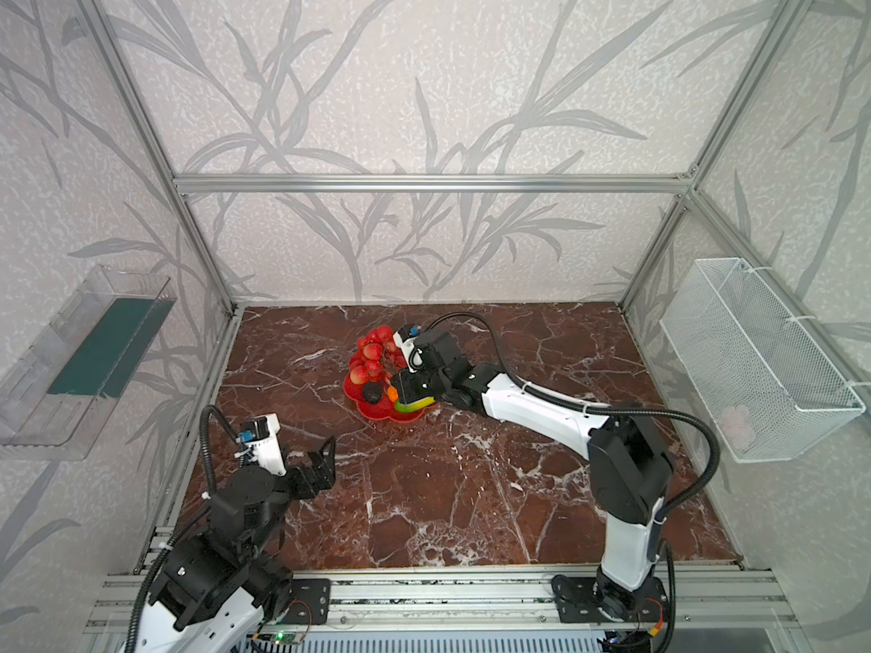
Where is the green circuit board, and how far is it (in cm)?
(281, 636), 72.0 cm
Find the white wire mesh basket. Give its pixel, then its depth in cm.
(748, 384), 81.3 cm
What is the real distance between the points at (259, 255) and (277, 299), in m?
0.166
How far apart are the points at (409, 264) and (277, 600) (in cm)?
83.9
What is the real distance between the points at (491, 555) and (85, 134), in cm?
107.0
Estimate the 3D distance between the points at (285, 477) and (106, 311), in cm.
48.3
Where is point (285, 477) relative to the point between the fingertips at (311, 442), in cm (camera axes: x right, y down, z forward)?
-1.3, 2.7, -10.4
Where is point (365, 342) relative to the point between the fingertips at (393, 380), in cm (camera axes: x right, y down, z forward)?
-6.5, -8.2, 5.0
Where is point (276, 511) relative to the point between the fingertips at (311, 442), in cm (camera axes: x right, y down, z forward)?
-1.5, 6.2, -13.9
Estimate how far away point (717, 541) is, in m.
0.827
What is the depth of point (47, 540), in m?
0.658
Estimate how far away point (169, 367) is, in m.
0.992
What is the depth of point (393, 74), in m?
0.816
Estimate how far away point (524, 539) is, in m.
0.827
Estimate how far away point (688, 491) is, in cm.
50.9
